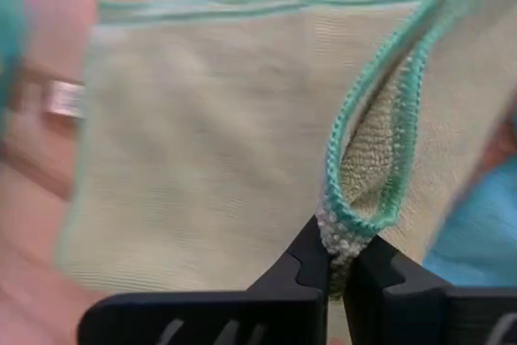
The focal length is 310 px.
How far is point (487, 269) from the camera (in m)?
0.155
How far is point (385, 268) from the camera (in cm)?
6.6
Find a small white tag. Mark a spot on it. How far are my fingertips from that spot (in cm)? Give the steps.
Where the fingertips would meet: at (333, 226), depth ≈ 10.9 cm
Small white tag: at (66, 92), depth ≈ 23.3 cm
Ahead = object depth - fingertip depth = 23.3 - 10.9 = 12.4 cm
Right of the fingertips ≈ -19.1 cm
Down from the fingertips ≈ -8.0 cm
Straight-line distance = √(ahead² + right² + down²) = √(12.4² + (-19.1)² + (-8.0)²) = 24.1 cm
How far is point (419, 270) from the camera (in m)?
0.065
